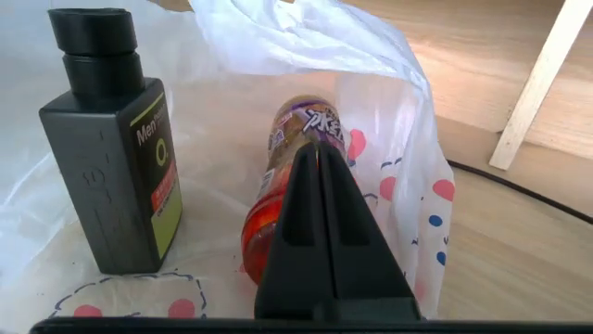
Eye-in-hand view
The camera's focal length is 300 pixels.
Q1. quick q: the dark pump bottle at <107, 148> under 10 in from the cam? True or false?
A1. true

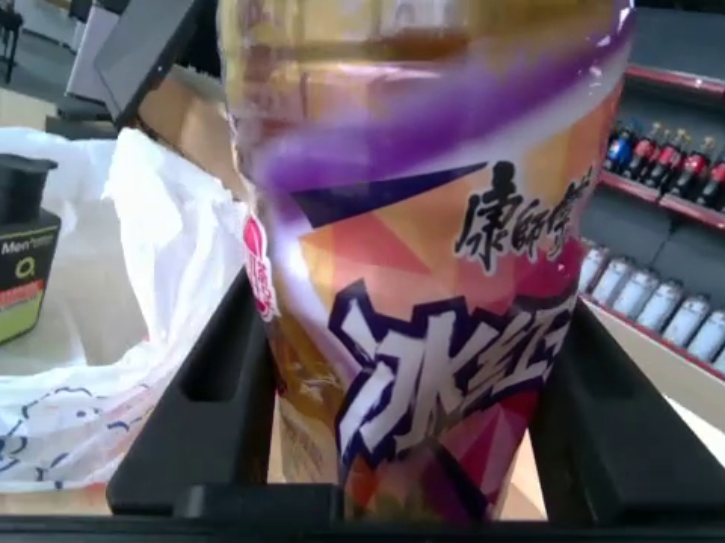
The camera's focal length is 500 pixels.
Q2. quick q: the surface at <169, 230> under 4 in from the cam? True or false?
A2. false

